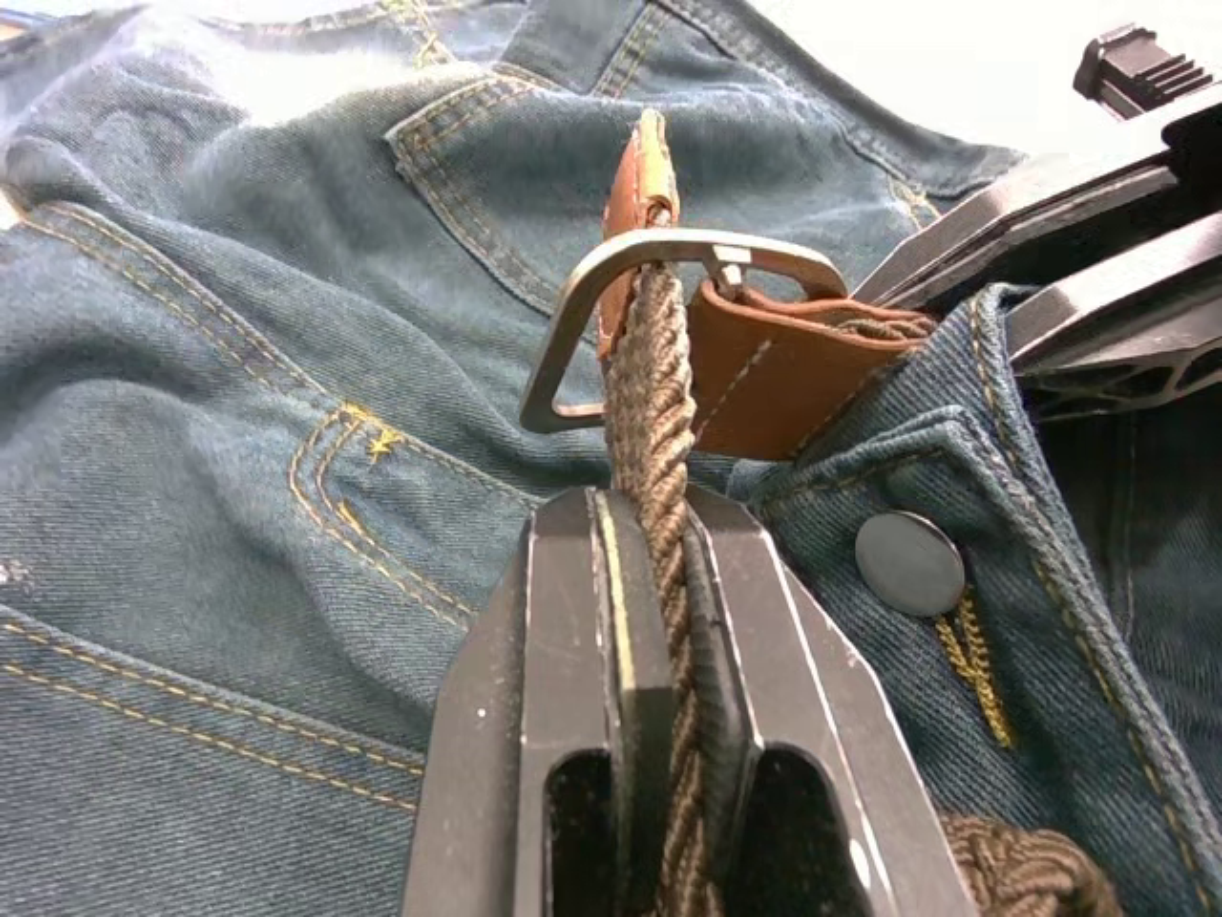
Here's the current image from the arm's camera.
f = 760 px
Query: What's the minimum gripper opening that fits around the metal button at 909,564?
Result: ~0.016 m
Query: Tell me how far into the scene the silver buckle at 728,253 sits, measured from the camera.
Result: ~0.098 m
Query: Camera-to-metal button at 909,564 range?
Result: ~0.103 m
